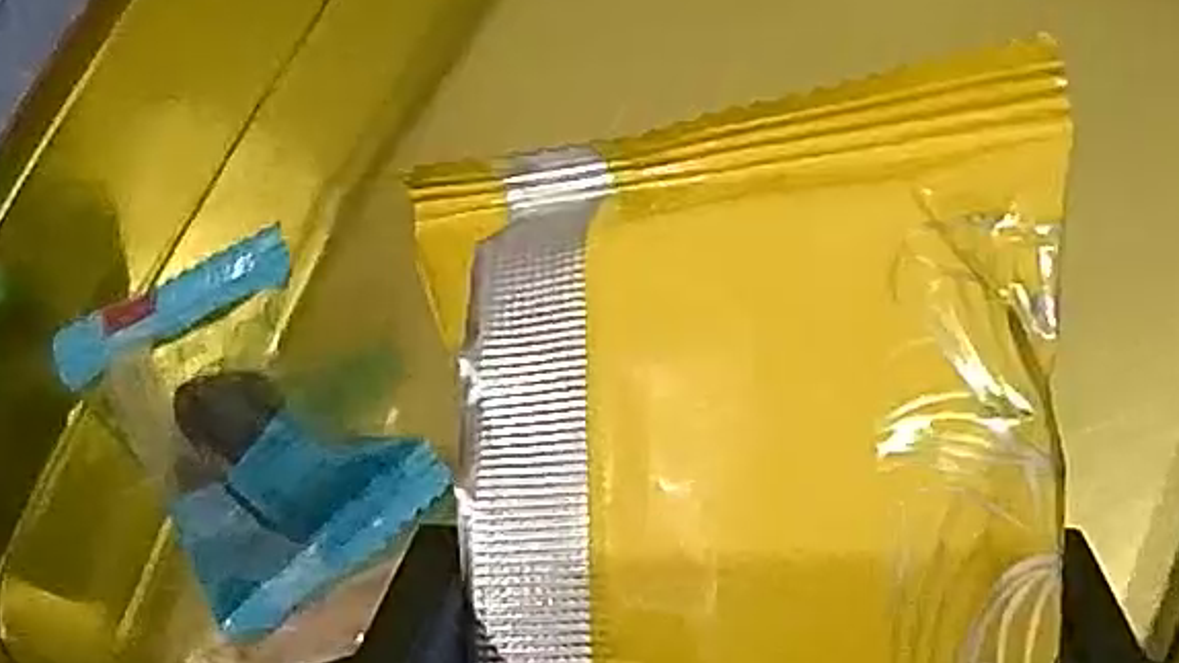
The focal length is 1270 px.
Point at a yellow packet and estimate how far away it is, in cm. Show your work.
Position in the image: (754, 345)
Edge pixels: (469, 571), (1056, 556)
Size in the image = √((1056 − 469)² + (571 − 556)²) = 587 px
True size ≈ 5.1 cm
Distance = focal length × true size ÷ size in the image = 1270 × 5.1 ÷ 587 = 11.0 cm
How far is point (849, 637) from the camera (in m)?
0.103
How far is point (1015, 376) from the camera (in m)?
0.110
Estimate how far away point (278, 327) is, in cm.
19.9
